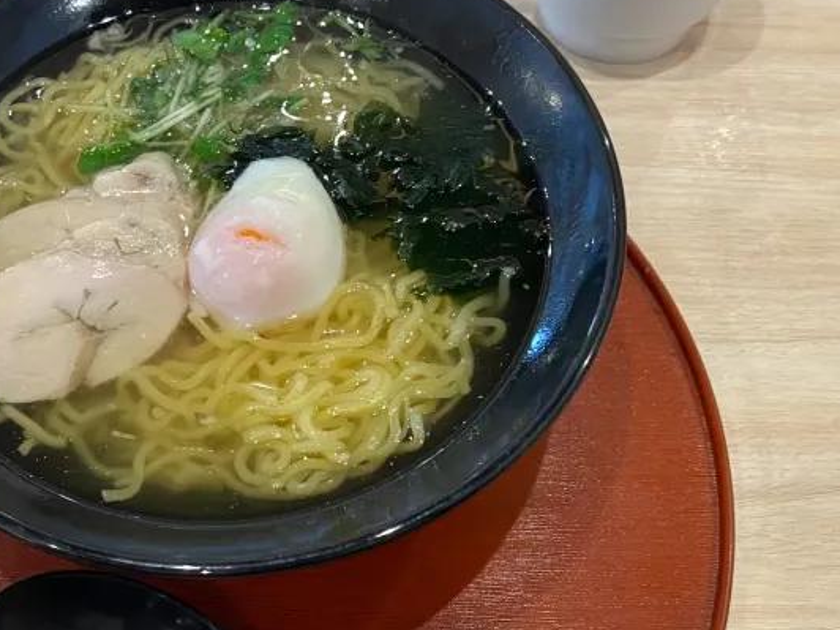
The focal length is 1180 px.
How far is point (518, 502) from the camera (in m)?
0.339
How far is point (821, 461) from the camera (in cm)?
35.8
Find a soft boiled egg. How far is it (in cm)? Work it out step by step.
Position in the image: (269, 247)
Edge pixels: (223, 322), (313, 171)
Size in pixels = √((313 - 223)² + (322 - 171)²) = 176 px
True size ≈ 5.4 cm
Depth = focal length × true size / size in pixels = 1180 × 5.4 / 176 = 36.2 cm
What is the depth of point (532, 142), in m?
0.353
